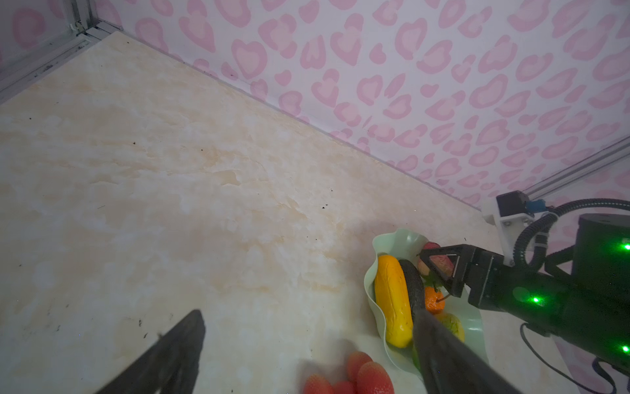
### If we only count the gripper's forward direction, how far is the glossy mint-green wavy-rimmed bowl at (401, 244) from the fingertips? Reply in plain English.
To be level with the glossy mint-green wavy-rimmed bowl at (401, 244), the gripper must still advance 253 mm.

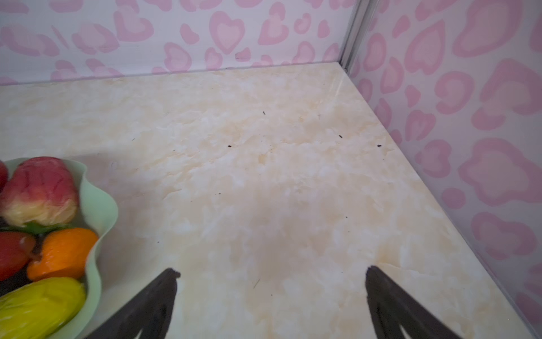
### If we only count the gripper's forward direction, how far is the small orange at (66, 246) from the fingertips? Reply in plain English.
To be level with the small orange at (66, 246), the gripper must still advance 72 mm.

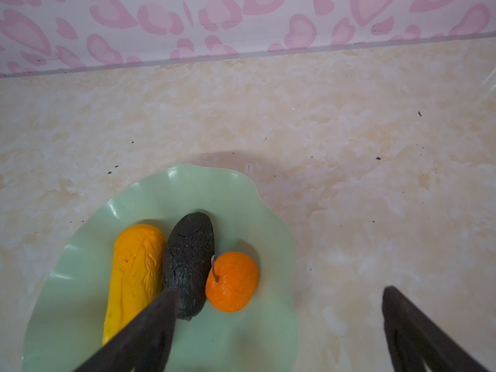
### If we only count the gripper's forward direction, how far is the dark bumpy avocado at (189, 250) from the fingertips? Reply in plain English.
To be level with the dark bumpy avocado at (189, 250), the gripper must still advance 98 mm.

